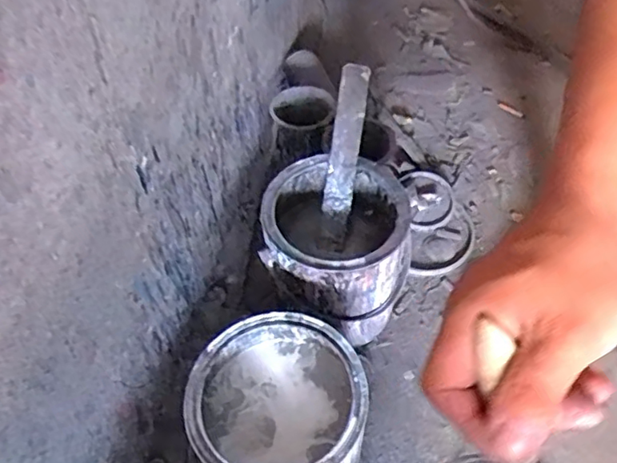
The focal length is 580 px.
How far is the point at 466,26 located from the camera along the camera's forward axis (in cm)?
119.8

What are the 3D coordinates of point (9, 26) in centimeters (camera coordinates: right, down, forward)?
(-16.5, -11.4, 33.3)

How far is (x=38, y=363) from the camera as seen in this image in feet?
1.418

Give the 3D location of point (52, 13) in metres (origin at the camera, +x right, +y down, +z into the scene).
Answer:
(-0.157, -0.134, 0.367)

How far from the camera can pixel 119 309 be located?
55.5 centimetres

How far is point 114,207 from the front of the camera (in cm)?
50.2

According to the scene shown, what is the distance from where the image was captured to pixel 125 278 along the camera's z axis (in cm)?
55.5

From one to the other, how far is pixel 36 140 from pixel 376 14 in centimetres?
100.3

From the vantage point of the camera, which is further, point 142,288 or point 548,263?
point 142,288

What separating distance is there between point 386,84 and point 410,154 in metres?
0.194

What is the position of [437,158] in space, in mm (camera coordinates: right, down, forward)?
(215, -122, 963)

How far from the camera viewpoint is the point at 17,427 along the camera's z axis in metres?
0.422

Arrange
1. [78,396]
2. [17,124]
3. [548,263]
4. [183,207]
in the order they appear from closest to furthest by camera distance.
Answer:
[548,263], [17,124], [78,396], [183,207]

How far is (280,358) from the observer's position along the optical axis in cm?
62.3

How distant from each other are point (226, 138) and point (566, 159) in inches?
22.77

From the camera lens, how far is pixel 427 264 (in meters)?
0.843

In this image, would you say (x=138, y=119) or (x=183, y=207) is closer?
(x=138, y=119)

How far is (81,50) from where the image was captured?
405 millimetres

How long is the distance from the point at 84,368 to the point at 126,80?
0.798ft

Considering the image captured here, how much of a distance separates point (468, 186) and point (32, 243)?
704 mm

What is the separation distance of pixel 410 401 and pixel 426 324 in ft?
0.369

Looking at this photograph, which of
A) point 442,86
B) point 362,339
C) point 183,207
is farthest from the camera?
point 442,86
